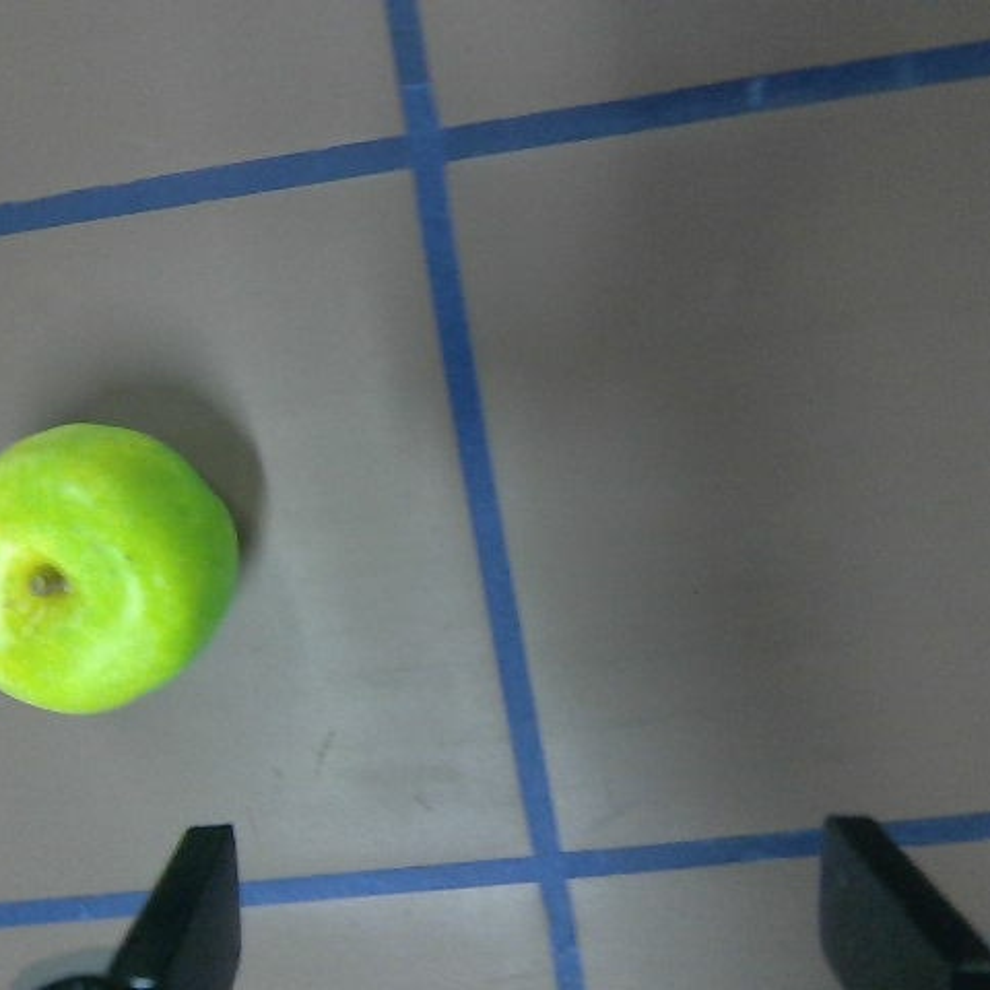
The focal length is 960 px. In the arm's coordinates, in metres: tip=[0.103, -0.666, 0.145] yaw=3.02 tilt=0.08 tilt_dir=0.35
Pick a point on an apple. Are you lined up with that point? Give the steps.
Apple: pixel (83, 568)
Spot straight below the gripper: (523, 605)
Offset right in the image ≈ -0.116 m
Offset up in the image ≈ 0.027 m
Image right, in the arm's axes = (cos(yaw), sin(yaw)) = (cos(3.02), sin(3.02)) = (-0.993, 0.121)
Image up, in the arm's axes = (-sin(yaw), cos(yaw)) = (-0.121, -0.993)
Move = offset right * image right + offset up * image up = -0.116 * (-0.993, 0.121) + 0.027 * (-0.121, -0.993) = (0.112, -0.041) m
New position = tip + move = (0.103, -0.666) + (0.112, -0.041) = (0.215, -0.707) m
Length of the move = sqrt(0.112^2 + (-0.041)^2) = 0.119 m
Lined up (within 0.02 m)? 0.119 >= 0.02, so no
